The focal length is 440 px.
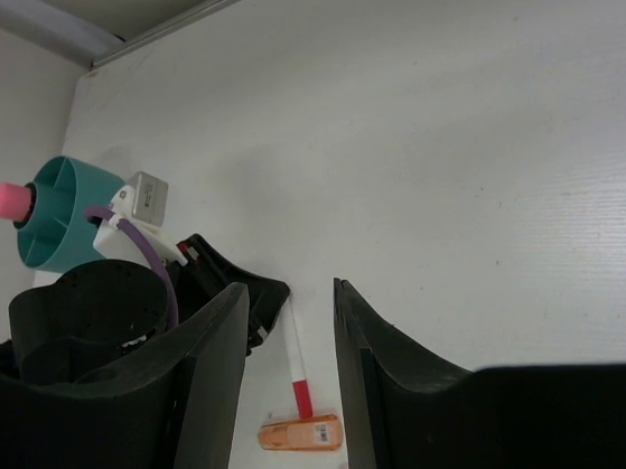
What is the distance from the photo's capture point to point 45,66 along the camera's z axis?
77.9 centimetres

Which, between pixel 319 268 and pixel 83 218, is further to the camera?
pixel 83 218

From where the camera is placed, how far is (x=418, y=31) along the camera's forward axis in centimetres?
40.6

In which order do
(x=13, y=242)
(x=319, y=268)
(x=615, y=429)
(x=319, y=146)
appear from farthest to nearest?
(x=13, y=242), (x=319, y=146), (x=319, y=268), (x=615, y=429)

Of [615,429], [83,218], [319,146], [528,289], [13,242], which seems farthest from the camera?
[13,242]

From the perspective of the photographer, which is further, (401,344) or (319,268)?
(319,268)

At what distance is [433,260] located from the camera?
35.1cm

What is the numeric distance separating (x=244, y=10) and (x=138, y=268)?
17.48 inches

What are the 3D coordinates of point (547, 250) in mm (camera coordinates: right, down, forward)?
(162, 11, 308)

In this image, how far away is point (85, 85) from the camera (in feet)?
2.546

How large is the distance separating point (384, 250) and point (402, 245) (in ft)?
0.054

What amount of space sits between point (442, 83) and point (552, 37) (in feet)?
0.282

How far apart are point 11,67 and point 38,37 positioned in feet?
0.262

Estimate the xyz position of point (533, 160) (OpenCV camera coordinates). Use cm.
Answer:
(16.2, -5.4, 32.5)

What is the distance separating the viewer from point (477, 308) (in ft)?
1.066

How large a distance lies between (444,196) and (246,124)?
0.839 feet

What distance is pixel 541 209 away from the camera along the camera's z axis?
0.315 metres

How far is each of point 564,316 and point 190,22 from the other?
599 mm

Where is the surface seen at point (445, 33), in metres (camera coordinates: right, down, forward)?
(0.117, -0.178, 0.390)

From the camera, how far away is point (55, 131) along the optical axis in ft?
2.574

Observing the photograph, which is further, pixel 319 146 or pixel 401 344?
pixel 319 146

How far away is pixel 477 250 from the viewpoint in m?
0.334

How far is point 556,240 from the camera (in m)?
0.306
